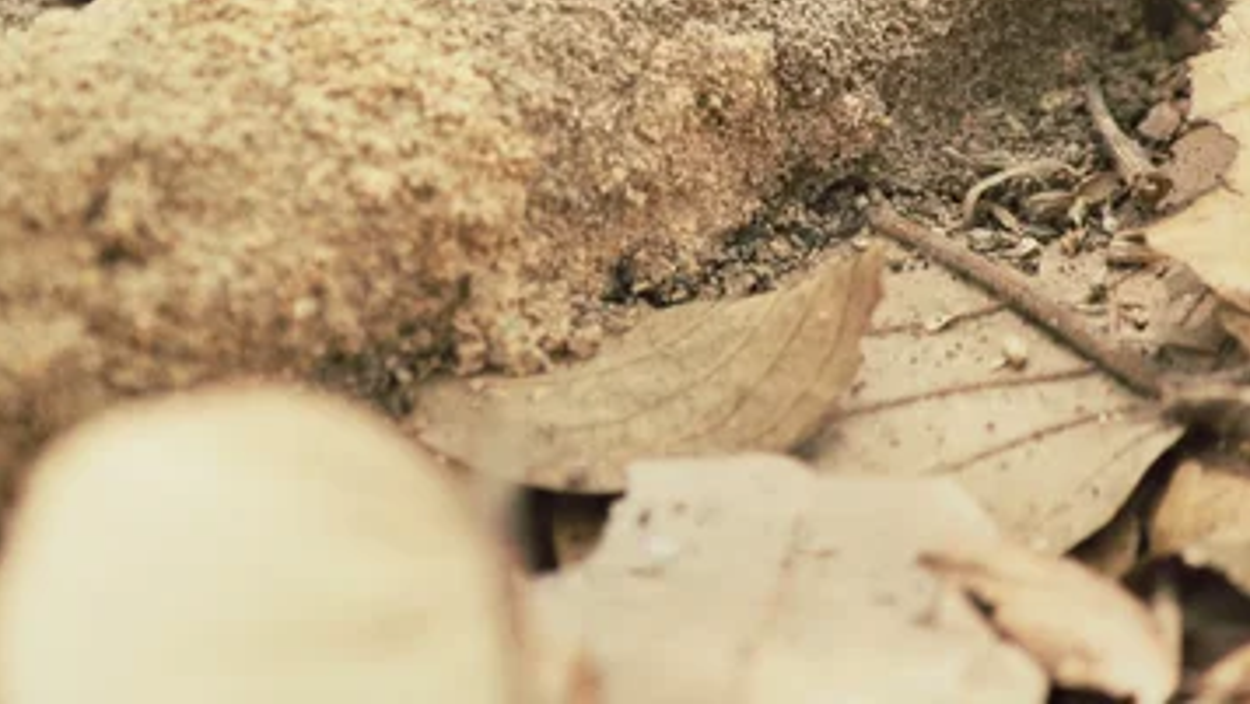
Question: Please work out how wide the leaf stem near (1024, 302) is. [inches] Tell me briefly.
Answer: The leaf stem near (1024, 302) is roughly 0.1 inches across.

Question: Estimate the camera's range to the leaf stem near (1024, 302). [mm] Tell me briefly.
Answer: The leaf stem near (1024, 302) sits 258 millimetres from the camera.

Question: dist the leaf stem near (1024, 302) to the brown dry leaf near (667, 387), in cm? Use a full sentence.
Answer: Measured point to point, the leaf stem near (1024, 302) and the brown dry leaf near (667, 387) are 3.3 centimetres apart.

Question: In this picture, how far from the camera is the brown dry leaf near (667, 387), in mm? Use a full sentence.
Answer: The brown dry leaf near (667, 387) is at a depth of 249 millimetres.

